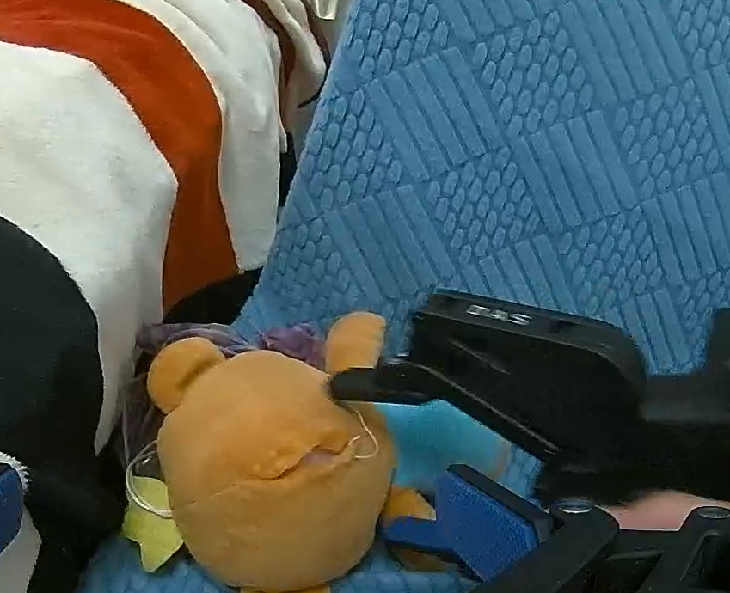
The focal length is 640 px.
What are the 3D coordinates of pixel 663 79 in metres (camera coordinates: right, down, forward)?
(0.190, -0.133, 0.351)

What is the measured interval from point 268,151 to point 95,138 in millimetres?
183

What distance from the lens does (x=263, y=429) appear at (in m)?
0.27

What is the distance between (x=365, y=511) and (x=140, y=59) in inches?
10.78

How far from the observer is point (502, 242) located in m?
0.41

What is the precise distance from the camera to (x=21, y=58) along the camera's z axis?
0.898 ft

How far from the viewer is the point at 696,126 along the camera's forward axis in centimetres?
35.8

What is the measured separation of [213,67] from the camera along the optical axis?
398 millimetres

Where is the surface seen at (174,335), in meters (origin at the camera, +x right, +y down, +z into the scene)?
(-0.104, 0.021, 0.342)

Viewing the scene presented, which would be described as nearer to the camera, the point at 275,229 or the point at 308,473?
the point at 308,473

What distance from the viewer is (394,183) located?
15.79 inches

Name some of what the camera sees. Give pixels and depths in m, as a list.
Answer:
- orange-brown plush bear (276,468): 0.264 m
- blue quilted cover (606,56): 0.353 m

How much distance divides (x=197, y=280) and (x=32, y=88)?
18.0 centimetres

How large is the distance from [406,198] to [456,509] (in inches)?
11.56

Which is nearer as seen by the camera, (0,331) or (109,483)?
(0,331)

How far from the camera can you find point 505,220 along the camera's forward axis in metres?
0.40

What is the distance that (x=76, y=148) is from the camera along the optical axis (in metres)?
0.26

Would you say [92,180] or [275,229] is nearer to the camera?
[92,180]
